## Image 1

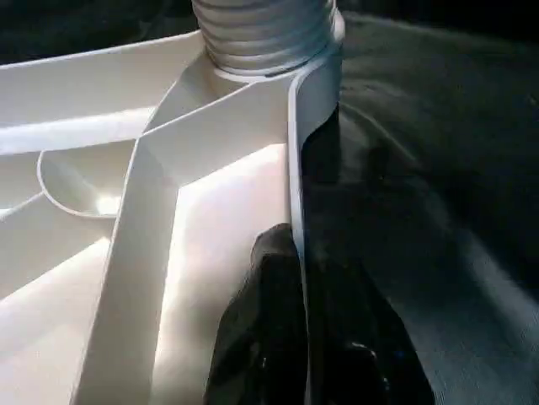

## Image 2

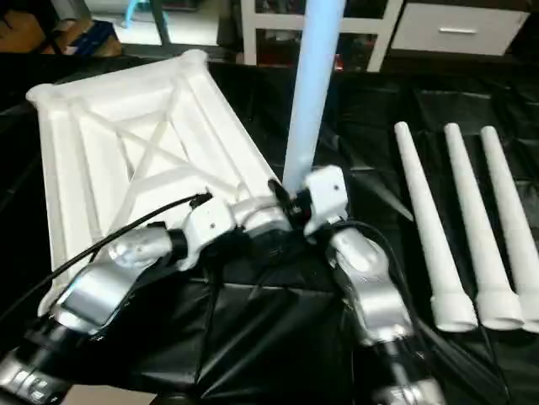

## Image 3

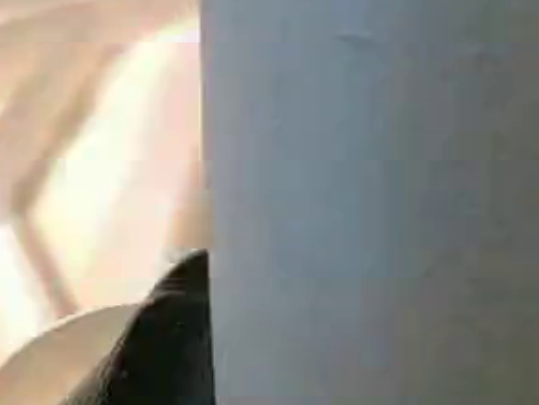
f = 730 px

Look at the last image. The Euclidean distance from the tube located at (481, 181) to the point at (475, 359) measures 16 mm.
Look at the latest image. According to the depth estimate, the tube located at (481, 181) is 52 mm from the camera.
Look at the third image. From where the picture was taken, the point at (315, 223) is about 57 mm away.
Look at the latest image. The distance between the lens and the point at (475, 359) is 59 mm.
